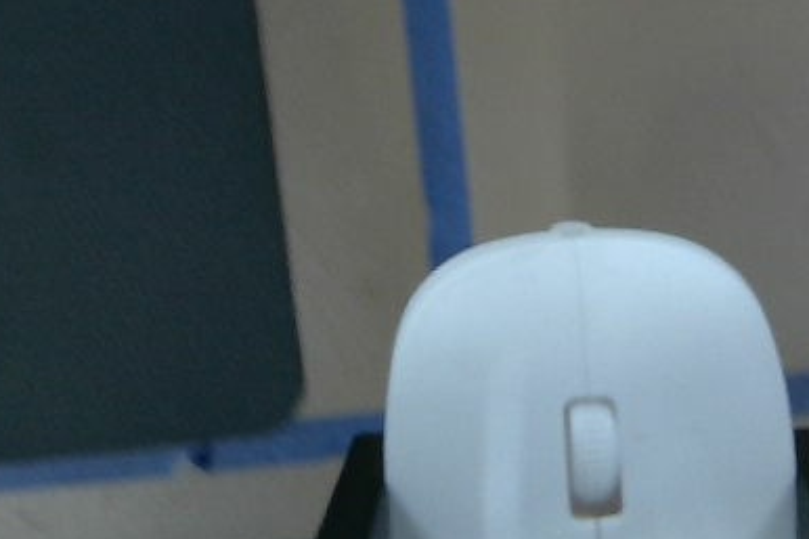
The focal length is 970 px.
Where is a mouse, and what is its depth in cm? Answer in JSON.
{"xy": [587, 464], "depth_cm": 13.5}
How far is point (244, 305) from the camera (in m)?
0.210
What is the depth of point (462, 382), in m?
0.135
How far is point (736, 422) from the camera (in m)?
0.137
